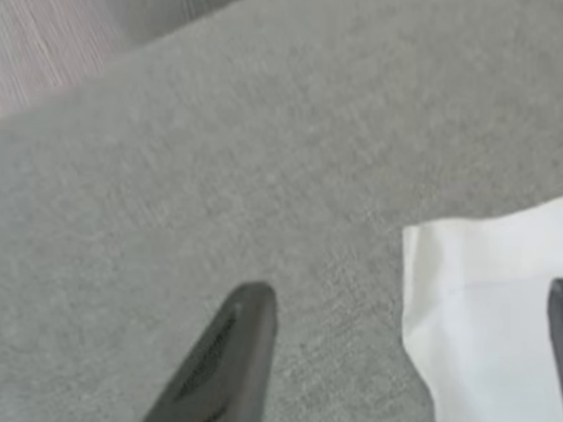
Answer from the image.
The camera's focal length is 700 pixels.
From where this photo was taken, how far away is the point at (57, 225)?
19.9 cm
